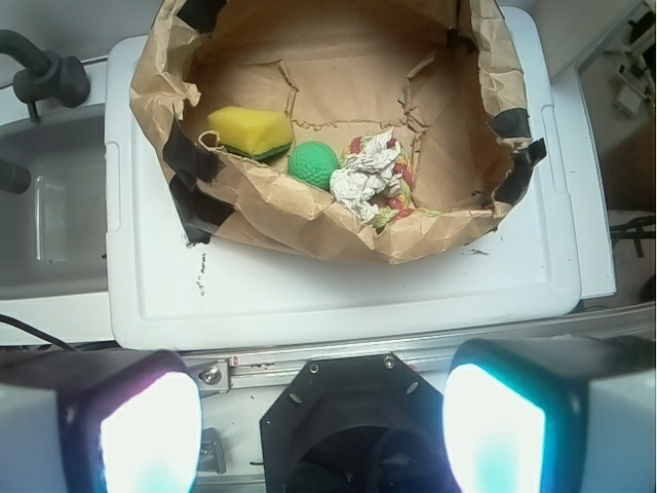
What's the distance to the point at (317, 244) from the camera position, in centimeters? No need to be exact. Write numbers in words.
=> Nineteen centimetres
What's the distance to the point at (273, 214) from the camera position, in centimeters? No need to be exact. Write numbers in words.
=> Eighteen centimetres
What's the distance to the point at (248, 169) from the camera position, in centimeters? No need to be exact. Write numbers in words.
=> Eighteen centimetres
